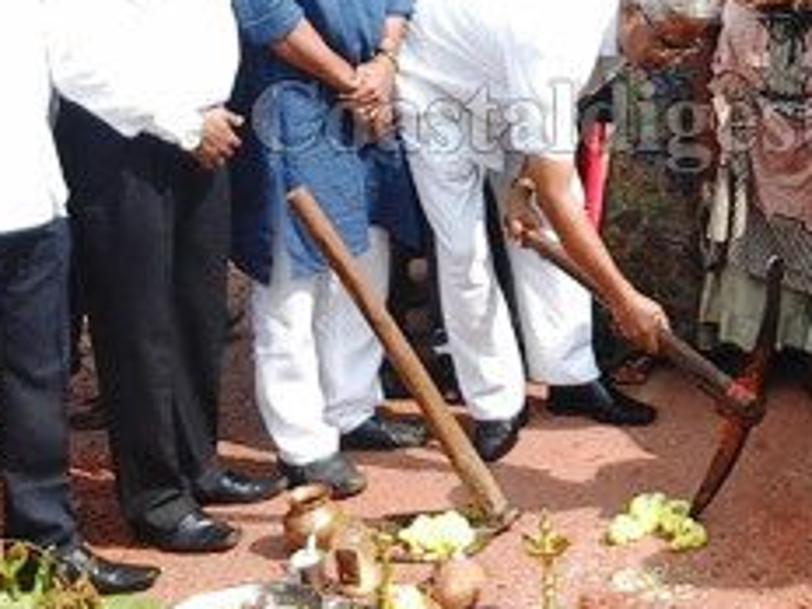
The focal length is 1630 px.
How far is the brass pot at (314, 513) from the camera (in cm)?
421.7
